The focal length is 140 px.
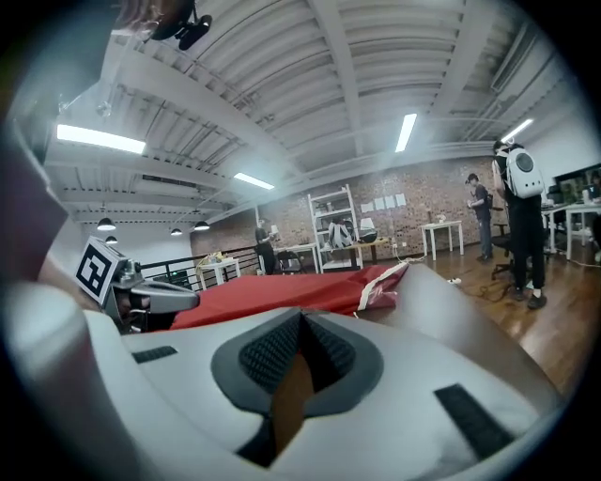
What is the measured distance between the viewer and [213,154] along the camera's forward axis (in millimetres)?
2456

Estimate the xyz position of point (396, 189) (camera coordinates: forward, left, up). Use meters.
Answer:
(3.098, -2.431, 1.231)

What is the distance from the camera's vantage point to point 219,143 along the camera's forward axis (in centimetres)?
218.8

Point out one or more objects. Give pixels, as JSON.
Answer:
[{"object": "cloth", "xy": [292, 290]}]

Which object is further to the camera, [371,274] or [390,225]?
[390,225]

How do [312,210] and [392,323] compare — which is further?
[312,210]

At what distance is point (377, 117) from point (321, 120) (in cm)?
108.3

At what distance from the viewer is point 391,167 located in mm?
3102

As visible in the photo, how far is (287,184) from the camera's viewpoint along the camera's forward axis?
4.155 metres

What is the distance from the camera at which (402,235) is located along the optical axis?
3.129 metres

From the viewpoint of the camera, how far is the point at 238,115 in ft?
5.228

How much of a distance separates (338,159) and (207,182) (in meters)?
3.504

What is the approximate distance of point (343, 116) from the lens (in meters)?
2.034

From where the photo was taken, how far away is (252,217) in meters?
4.944

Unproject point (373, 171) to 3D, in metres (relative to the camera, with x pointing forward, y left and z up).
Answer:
(3.298, -1.901, 1.747)

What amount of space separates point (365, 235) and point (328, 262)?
2055 mm

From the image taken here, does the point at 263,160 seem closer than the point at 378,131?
No

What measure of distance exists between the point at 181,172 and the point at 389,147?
4930mm
